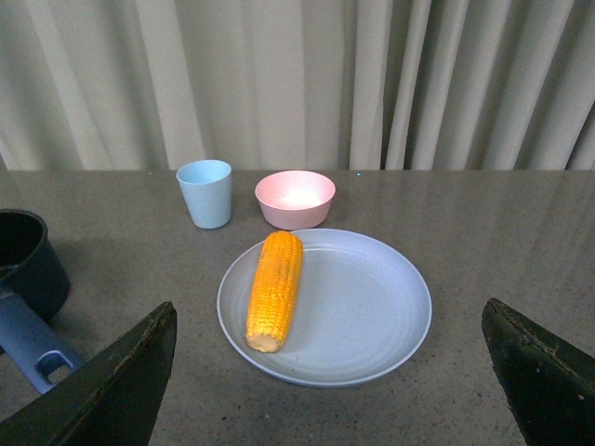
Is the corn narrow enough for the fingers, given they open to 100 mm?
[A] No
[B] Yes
[B]

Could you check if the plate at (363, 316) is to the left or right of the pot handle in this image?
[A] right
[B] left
[A]

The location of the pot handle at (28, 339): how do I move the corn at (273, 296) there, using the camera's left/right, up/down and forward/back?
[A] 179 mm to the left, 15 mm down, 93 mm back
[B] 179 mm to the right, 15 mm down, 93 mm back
[A]

